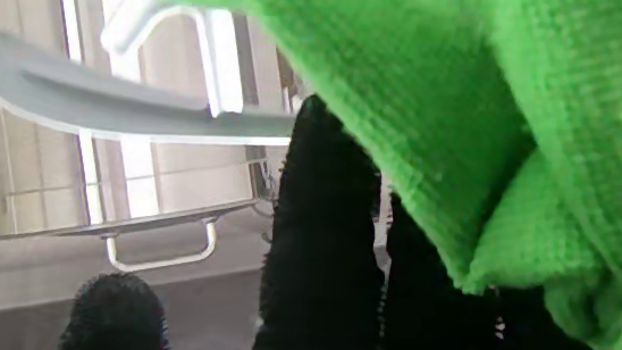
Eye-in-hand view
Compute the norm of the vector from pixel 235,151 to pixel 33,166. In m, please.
0.162 meters
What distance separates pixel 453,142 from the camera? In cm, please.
8.2 centimeters
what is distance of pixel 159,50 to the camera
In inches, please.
22.3 inches
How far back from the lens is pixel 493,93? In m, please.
0.080 meters
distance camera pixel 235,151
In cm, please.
56.7 centimeters
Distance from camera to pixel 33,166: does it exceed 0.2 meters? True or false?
True
